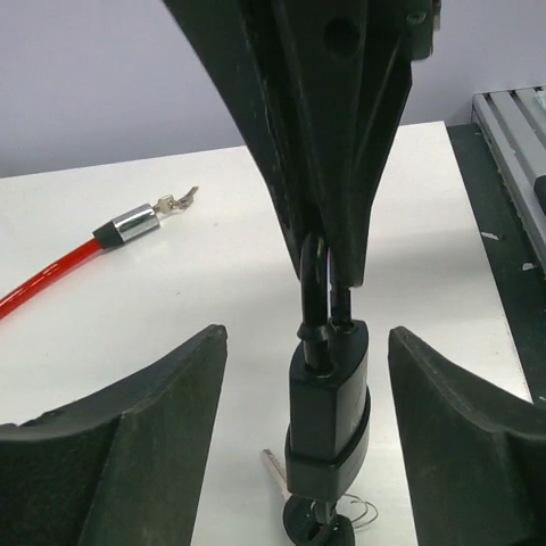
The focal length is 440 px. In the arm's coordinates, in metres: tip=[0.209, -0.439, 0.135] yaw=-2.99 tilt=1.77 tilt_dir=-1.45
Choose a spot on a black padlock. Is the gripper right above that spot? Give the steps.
Black padlock: at (325, 427)
Where the gripper would land: (305, 334)
Offset right in the picture ≈ 0.004 m
Offset up in the picture ≈ -0.023 m
Picture right, in the arm's axes = (cos(yaw), sin(yaw)) = (cos(-2.99), sin(-2.99)) = (-0.989, -0.151)
Picture up, in the arm's axes = (-sin(yaw), cos(yaw)) = (0.151, -0.989)
Move = offset right · picture right + offset up · picture up = 0.004 · (-0.989, -0.151) + (-0.023) · (0.151, -0.989) = (-0.007, 0.022) m
Target = tip + move = (0.209, -0.439) + (-0.007, 0.022) = (0.202, -0.417) m
Distance to move = √((-0.007)² + 0.022²) = 0.023 m
Lined up (within 0.02 m)? 0.023 ≥ 0.02, so no
